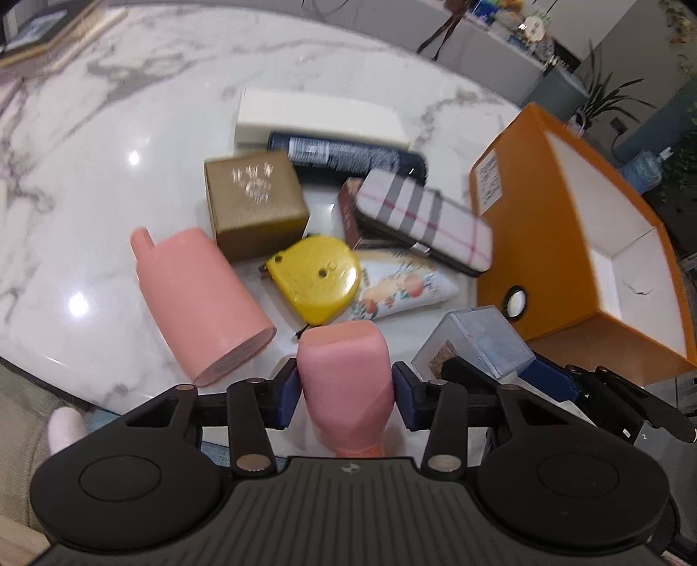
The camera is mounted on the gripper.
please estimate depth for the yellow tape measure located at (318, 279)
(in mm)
200 millimeters
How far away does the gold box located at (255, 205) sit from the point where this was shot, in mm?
185 millimeters
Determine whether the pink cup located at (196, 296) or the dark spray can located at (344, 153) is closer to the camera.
The pink cup
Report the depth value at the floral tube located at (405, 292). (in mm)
221 millimeters
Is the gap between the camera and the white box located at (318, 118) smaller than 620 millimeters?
Yes
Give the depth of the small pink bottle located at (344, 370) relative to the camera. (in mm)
124 millimeters
